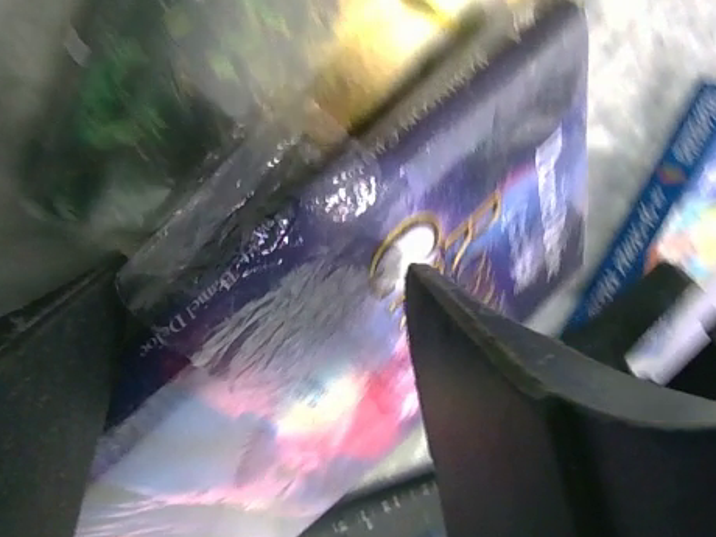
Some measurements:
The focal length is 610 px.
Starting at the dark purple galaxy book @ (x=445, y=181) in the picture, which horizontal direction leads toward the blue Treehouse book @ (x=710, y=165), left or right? Right.
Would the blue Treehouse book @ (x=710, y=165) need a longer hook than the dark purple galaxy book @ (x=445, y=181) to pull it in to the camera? Yes.
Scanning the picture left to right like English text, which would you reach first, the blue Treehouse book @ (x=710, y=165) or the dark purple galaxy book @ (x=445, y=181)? The dark purple galaxy book.
